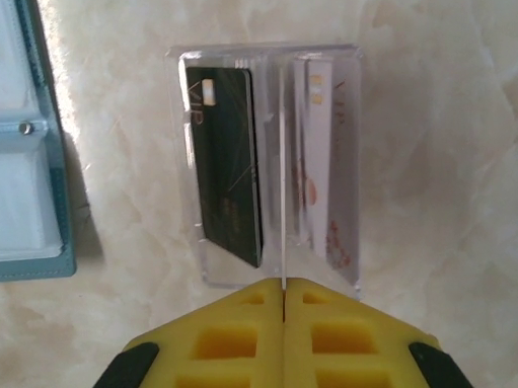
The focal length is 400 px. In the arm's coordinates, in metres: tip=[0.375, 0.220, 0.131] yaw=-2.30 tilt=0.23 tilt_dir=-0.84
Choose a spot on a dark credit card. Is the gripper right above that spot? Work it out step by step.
Dark credit card: at (220, 93)
Spot straight below the gripper: (278, 195)
Gap right in the picture ~ -0.025 m
Gap up in the picture ~ 0.041 m
Picture right, in the arm's axes = (cos(yaw), sin(yaw)) = (cos(-2.30), sin(-2.30)) = (-0.666, -0.746)
Picture up, in the arm's axes = (-sin(yaw), cos(yaw)) = (0.746, -0.666)
Move = gap right * picture right + gap up * picture up = -0.025 * (-0.666, -0.746) + 0.041 * (0.746, -0.666) = (0.047, -0.009) m
Goal = tip + move = (0.375, 0.220) + (0.047, -0.009) = (0.422, 0.211) m
Distance to move = sqrt(0.047**2 + (-0.009)**2) = 0.048 m
Lined up (within 0.02 m)? 0.048 >= 0.02, so no
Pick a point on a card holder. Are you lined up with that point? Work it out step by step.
Card holder: at (13, 203)
Spot straight below the gripper: (278, 195)
Gap right in the picture ~ -0.129 m
Gap up in the picture ~ -0.013 m
Picture right, in the arm's axes = (cos(yaw), sin(yaw)) = (cos(-2.30), sin(-2.30)) = (-0.666, -0.746)
Picture up, in the arm's axes = (-sin(yaw), cos(yaw)) = (0.746, -0.666)
Move = gap right * picture right + gap up * picture up = -0.129 * (-0.666, -0.746) + (-0.013) * (0.746, -0.666) = (0.076, 0.105) m
Goal = tip + move = (0.375, 0.220) + (0.076, 0.105) = (0.451, 0.325) m
Distance to move = sqrt(0.076**2 + 0.105**2) = 0.130 m
Lined up (within 0.02 m)? 0.130 >= 0.02, so no
